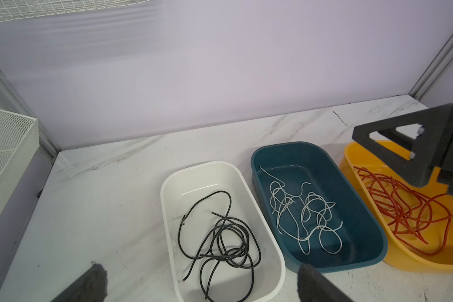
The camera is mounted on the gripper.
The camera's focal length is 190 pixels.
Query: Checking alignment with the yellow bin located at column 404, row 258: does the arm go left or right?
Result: right
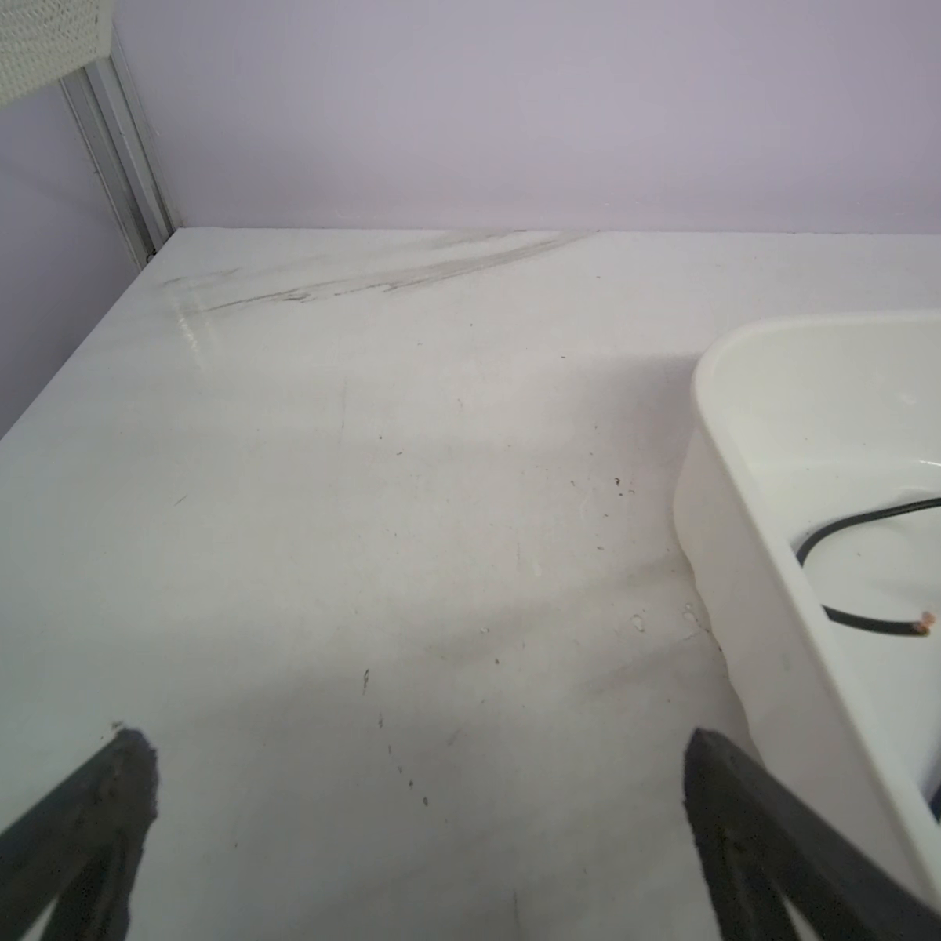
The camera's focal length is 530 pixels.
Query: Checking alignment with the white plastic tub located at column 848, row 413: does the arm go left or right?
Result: right
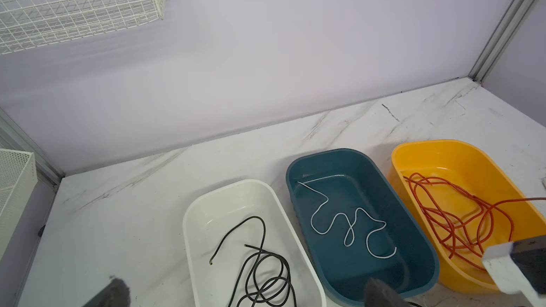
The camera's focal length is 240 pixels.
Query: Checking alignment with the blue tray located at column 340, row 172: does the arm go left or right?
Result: right
